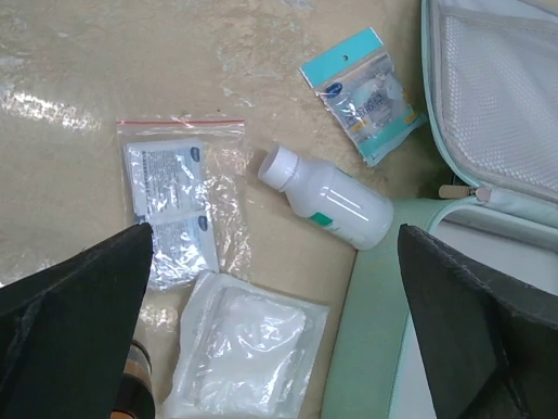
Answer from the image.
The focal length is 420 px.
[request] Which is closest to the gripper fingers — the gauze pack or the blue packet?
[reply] the gauze pack
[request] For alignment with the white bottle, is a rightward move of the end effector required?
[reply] yes
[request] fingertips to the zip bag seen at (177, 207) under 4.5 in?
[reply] no
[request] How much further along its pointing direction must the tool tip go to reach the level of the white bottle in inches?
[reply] approx. 3.8 in
